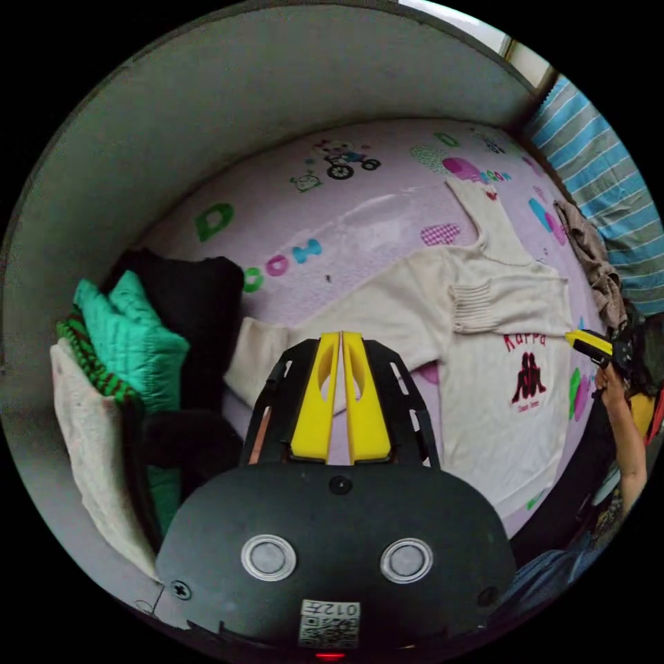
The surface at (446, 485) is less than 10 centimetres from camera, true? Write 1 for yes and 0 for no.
1
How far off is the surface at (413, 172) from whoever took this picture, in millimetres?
275 millimetres or so.
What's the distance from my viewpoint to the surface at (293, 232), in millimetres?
I'd estimate 262 millimetres.
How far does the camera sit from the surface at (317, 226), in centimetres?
26.2 centimetres.
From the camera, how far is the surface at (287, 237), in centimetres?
Somewhere near 26.1 centimetres.
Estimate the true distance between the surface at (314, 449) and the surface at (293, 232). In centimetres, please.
approx 28.5 centimetres
